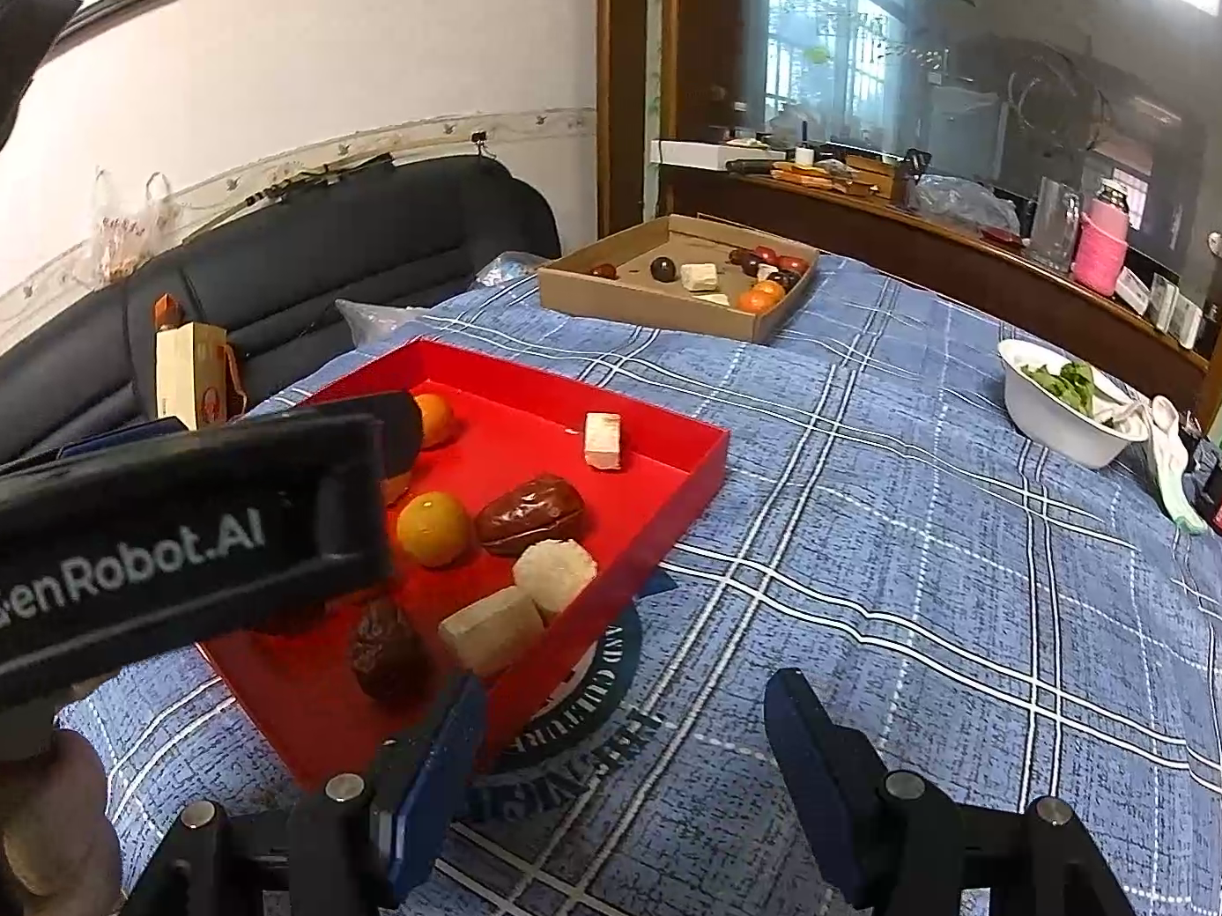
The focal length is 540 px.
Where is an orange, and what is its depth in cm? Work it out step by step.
Location: (433, 524)
Opposite edges: (409, 554), (460, 502)
Span in pixels = √((460 − 409)² + (554 − 502)²) = 73 px
Actual span ≈ 3.1 cm
Depth = focal length × actual span / span in pixels = 540 × 3.1 / 73 = 22.9 cm
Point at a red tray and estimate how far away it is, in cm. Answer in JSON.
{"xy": [522, 417], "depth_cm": 32.0}
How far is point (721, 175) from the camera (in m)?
0.93
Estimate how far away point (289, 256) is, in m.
0.84
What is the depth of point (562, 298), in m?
0.43
